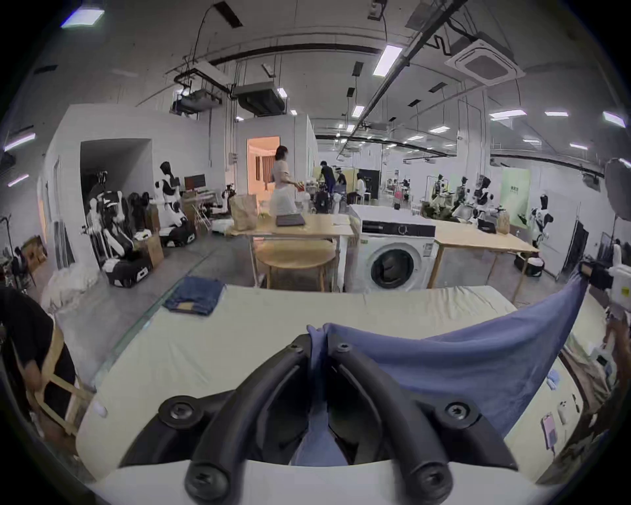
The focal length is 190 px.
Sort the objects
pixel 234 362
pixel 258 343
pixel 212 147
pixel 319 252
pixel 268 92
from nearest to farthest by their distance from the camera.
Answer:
pixel 234 362, pixel 258 343, pixel 319 252, pixel 268 92, pixel 212 147

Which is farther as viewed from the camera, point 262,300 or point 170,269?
point 170,269

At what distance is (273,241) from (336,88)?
26.276 feet

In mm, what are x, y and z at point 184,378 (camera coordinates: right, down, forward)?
(-417, 399, 407)

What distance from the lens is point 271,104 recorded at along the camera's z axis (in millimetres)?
4032

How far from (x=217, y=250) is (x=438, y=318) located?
2.999 metres

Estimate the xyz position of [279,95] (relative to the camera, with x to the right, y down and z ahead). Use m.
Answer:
(-1.055, -4.561, 4.087)

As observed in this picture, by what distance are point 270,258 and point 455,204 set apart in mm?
5406

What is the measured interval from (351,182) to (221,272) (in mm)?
5975

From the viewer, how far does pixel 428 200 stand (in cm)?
595.9

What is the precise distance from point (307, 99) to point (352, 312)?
9.288m

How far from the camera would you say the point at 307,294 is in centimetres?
91.5

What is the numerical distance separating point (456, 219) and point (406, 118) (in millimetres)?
6405

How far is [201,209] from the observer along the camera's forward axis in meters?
3.585

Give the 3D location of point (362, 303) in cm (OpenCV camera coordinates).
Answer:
(22.0, 23.9, 84.0)

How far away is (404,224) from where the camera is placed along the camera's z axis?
1180mm

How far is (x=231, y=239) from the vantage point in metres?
3.289

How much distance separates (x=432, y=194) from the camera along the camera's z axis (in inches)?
219.50

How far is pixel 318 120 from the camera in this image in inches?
283.08

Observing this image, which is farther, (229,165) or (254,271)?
(229,165)

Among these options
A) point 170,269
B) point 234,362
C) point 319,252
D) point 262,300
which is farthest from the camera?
point 170,269

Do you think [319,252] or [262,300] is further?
[319,252]

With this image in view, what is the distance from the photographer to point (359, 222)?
4.072 feet
